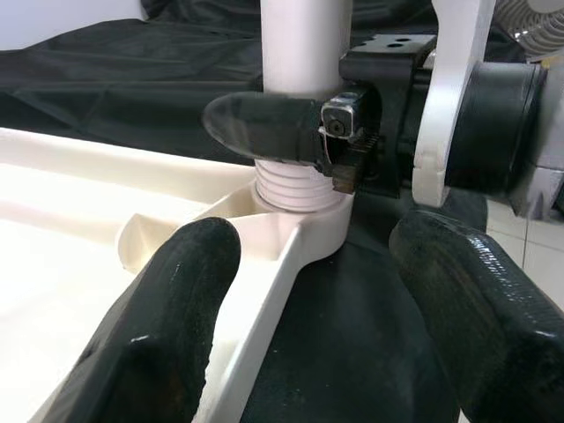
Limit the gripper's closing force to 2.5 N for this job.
What is the true 3D distance from the threaded corner socket located at <296, 193> to the point at <48, 33>? Answer: roughly 0.676m
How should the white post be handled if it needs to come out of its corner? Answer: Grip it firmly and try unscrewing it.
Say the depth of the point at <501, 183>. Answer: Around 0.115m.
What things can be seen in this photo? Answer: White tray-like part, white post with ridged base, black gripper fingers, black and white mechanical parts, black sheeting, ribbed hose.
depth of the threaded corner socket located at <296, 193> Answer: About 0.180m.
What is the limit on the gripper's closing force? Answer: The closing force is limited to 2.5 N.
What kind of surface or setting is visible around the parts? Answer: A large white tray-like part sits among black sheeting, with pale tiled flooring at the right.
Which of the point at <371, 151> or the point at <48, 33> is the shorter distance from the camera? Answer: It looks like the point at <371, 151> is nearer.
